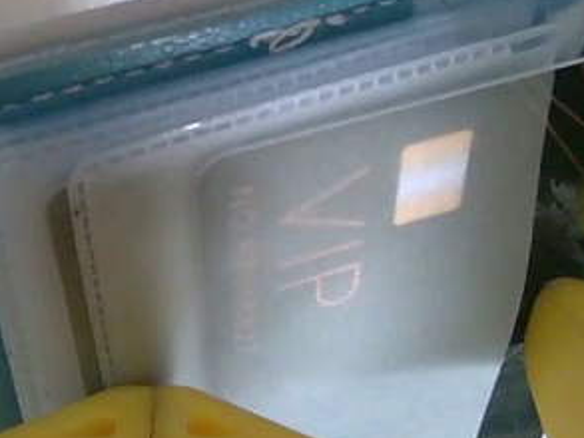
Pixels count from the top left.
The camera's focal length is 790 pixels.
the pale grey VIP card at 357,271 camera depth = 0.096 meters
viewer distance to pixel 220,435 = 0.081 meters
pixel 539,337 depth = 0.113 meters
Euclidean distance pixel 254,363 to the pale grey VIP card at 357,271 = 0.017 meters
measured distance pixel 471,188 to pixel 377,435 = 0.043 meters
camera-to-pixel 254,363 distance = 0.098 meters
farther from camera (pixel 471,188 vs pixel 196,134) = pixel 471,188
sensor-to-pixel 531,112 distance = 0.094 meters
